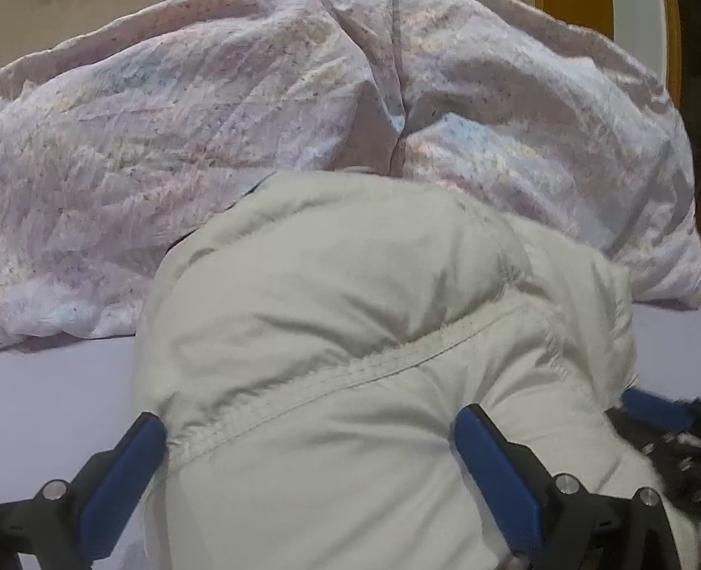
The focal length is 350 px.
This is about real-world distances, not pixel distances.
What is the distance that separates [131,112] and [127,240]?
0.107 m

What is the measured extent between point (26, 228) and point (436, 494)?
1.160ft

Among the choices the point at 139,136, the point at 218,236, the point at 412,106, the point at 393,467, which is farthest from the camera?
the point at 412,106

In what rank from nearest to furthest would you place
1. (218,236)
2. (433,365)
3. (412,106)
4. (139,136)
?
(433,365) → (218,236) → (139,136) → (412,106)

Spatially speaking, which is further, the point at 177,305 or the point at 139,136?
the point at 139,136

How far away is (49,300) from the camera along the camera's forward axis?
22.3cm

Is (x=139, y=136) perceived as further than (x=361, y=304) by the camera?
Yes

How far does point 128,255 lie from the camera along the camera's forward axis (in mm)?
236

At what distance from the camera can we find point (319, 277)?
0.116 meters

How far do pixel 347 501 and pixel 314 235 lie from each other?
0.091m

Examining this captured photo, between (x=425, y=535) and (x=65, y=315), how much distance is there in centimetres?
31.2

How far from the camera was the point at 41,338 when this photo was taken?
0.234m

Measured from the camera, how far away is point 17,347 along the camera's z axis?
0.218 meters

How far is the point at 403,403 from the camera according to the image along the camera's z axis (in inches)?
4.10

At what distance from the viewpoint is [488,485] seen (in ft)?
0.270

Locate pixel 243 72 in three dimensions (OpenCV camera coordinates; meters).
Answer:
(-0.081, -0.177, 0.238)

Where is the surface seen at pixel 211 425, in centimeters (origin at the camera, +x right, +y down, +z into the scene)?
(-4.3, 4.3, 9.6)

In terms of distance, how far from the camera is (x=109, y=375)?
212 mm

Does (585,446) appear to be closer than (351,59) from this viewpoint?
Yes

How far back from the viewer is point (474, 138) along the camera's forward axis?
0.287m

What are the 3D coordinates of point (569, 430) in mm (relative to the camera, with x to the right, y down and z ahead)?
(84, 51, 104)

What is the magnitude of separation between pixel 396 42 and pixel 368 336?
0.984ft

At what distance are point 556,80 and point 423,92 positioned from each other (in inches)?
5.59
